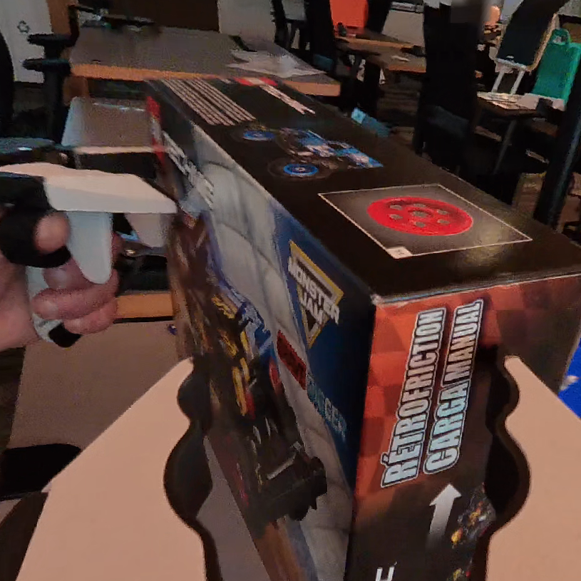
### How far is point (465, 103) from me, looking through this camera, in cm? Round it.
265

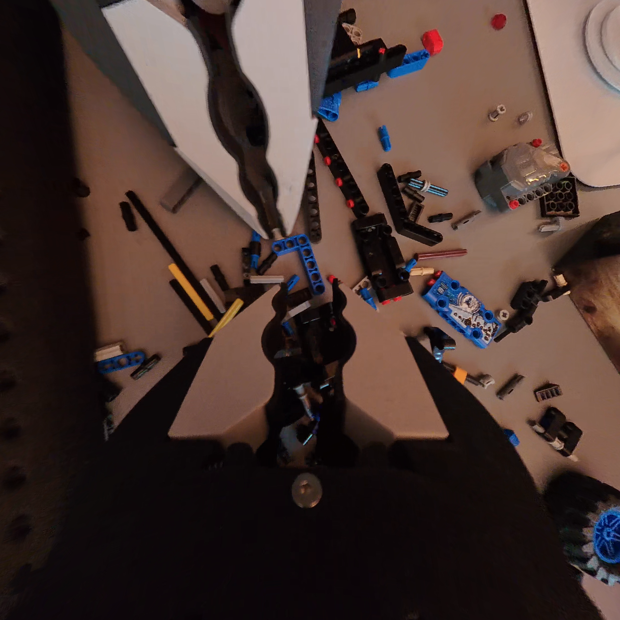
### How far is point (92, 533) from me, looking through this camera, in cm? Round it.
5

